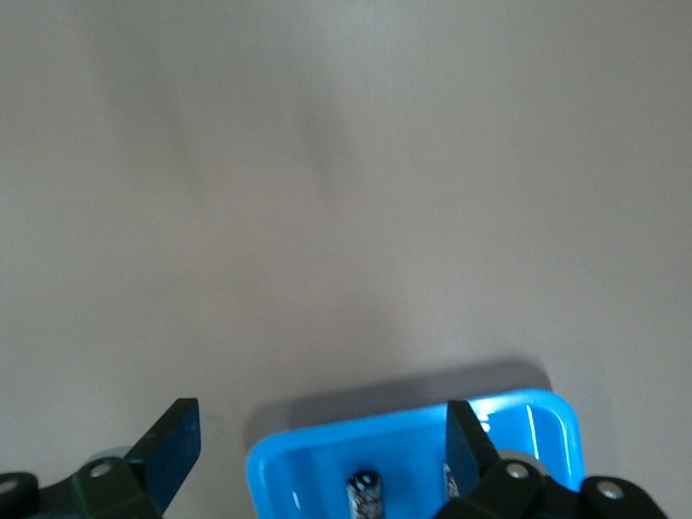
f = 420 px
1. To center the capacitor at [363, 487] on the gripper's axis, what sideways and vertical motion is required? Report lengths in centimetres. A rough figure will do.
right: 2 cm / down: 14 cm
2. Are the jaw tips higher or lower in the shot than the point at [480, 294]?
lower
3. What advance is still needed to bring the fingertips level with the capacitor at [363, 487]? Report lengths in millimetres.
approximately 166 mm
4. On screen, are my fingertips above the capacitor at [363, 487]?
yes
